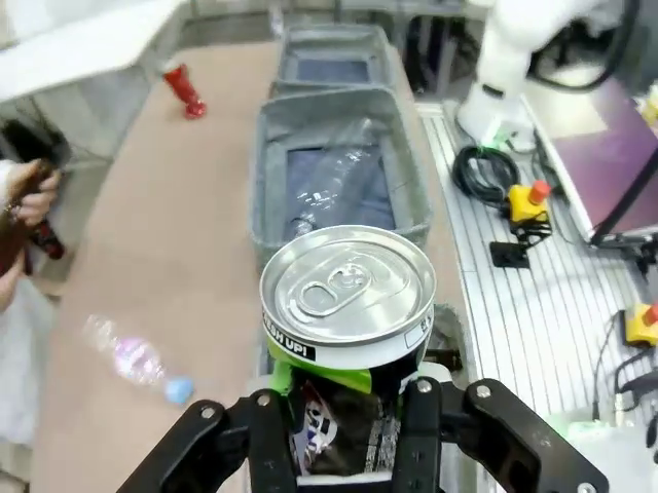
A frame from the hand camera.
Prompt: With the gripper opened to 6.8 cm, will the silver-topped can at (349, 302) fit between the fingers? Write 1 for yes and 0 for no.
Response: 1

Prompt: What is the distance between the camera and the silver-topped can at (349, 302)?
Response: 11.0 cm, roughly.

